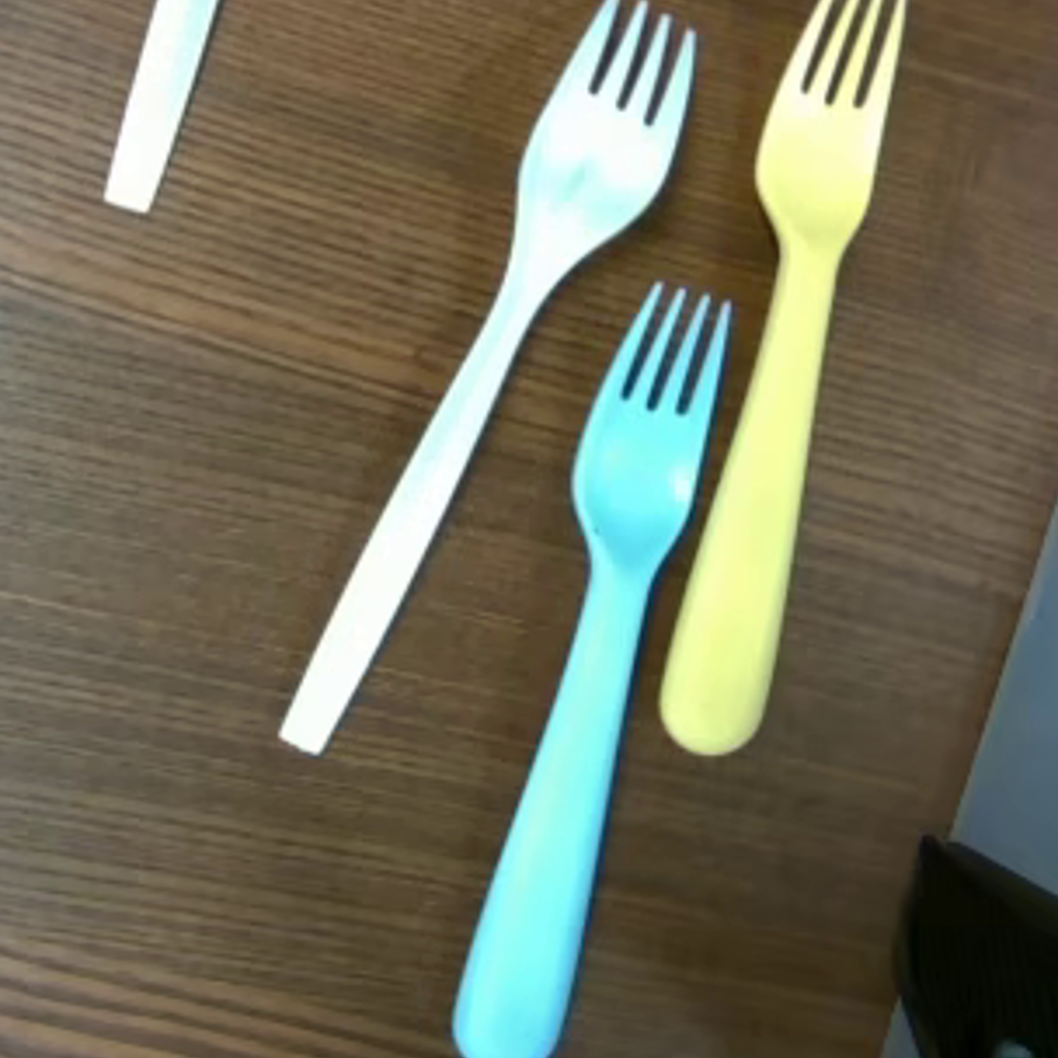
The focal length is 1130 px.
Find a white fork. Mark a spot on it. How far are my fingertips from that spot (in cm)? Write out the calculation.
Where the fingertips would meet: at (351, 896), depth ≈ 9.5 cm
White fork: at (607, 133), depth ≈ 22.0 cm
Forward = object depth - fingertip depth = 22.0 - 9.5 = 12.5 cm
Right of the fingertips ≈ 4.9 cm
Down from the fingertips ≈ -10.4 cm
Total distance = √(forward² + right² + down²) = √(12.5² + 4.9² + (-10.4)²) = 17.0 cm
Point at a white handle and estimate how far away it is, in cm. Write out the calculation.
Location: (419, 499)
Edge pixels: (297, 746), (526, 288)
Apparent size = √((526 - 297)² + (746 - 288)²) = 512 px
True size ≈ 10.2 cm
Depth = focal length · true size / apparent size = 1130 · 10.2 / 512 = 22.5 cm
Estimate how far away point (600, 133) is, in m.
0.22
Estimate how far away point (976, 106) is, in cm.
24.4
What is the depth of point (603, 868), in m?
0.23
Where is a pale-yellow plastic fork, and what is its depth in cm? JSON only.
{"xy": [830, 109], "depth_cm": 23.3}
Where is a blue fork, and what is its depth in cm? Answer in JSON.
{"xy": [645, 440], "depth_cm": 22.8}
